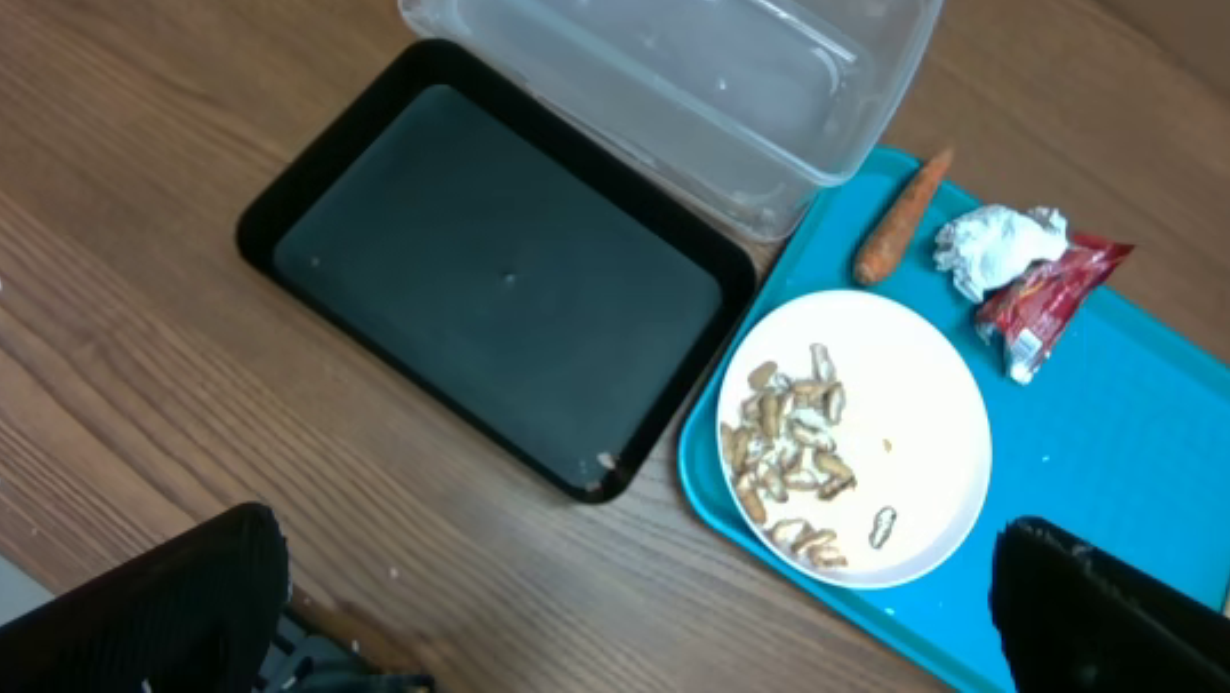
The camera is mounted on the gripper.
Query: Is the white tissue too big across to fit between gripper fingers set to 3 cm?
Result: yes
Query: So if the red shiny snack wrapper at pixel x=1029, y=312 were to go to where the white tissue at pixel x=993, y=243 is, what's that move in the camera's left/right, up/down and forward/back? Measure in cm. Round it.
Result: 3 cm to the left / 5 cm up / 0 cm back
